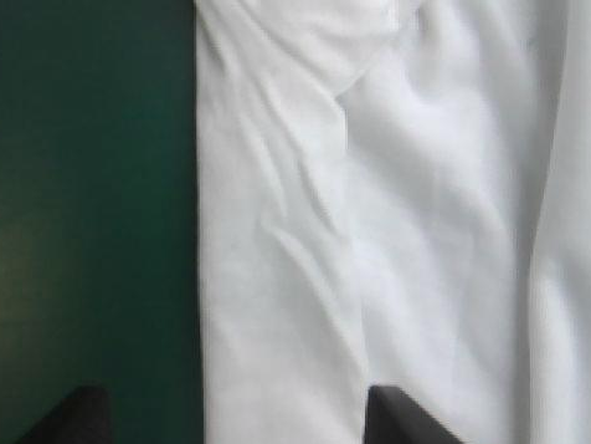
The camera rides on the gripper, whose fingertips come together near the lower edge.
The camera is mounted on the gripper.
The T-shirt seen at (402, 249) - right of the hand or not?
Yes
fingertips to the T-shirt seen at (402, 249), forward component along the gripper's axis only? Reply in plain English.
The remaining forward travel before the fingers are even with the T-shirt seen at (402, 249) is 7 centimetres.
